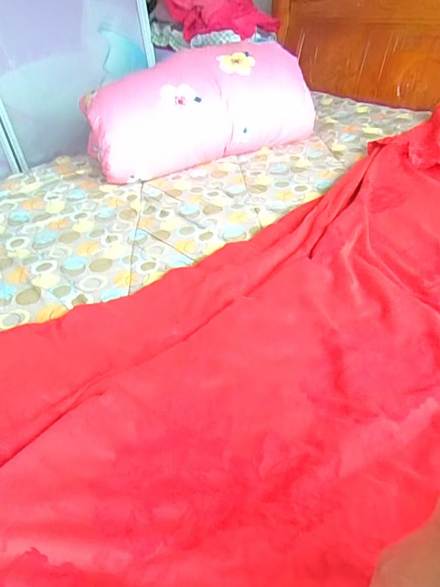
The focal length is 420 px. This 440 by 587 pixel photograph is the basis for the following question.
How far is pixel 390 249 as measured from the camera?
0.989 metres

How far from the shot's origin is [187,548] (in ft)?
1.636

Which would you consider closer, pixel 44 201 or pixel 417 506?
pixel 417 506

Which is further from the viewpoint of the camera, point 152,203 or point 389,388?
point 152,203

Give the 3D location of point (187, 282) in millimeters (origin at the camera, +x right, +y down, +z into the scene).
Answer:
(-74, -25, 950)

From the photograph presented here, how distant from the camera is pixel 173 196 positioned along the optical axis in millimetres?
1345

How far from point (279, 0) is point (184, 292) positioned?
1.760 metres

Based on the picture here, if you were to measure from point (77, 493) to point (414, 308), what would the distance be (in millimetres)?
679

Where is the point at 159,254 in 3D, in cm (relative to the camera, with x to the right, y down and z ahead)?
(-15.9, -10.3, 108.7)

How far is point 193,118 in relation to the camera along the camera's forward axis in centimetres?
138.9

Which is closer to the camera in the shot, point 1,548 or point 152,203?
point 1,548

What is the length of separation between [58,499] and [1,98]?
187.0 centimetres

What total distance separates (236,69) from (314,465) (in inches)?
52.58

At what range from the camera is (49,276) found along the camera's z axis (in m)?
1.017

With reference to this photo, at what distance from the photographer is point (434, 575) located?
33.9 centimetres

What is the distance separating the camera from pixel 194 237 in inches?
45.09

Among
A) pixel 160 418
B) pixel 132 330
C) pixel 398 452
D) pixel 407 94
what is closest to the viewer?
pixel 398 452

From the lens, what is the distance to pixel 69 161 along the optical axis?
1.551 metres

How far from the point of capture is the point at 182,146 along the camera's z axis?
56.87 inches

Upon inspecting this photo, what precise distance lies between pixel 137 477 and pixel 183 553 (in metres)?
0.126

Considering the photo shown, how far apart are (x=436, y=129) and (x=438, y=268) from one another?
2.612ft

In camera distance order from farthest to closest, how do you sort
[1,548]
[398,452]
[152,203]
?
[152,203]
[398,452]
[1,548]

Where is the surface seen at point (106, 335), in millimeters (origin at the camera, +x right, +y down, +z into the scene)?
(-222, 83, 815)
